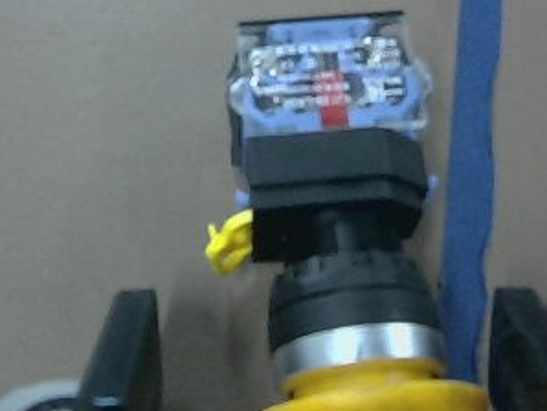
depth to point 492,265	174 millimeters
point 511,268 depth (from camera)	174 millimeters
sensor-to-point 300,202 distance	146 millimeters
point 180,193 z distance from camera	177 millimeters
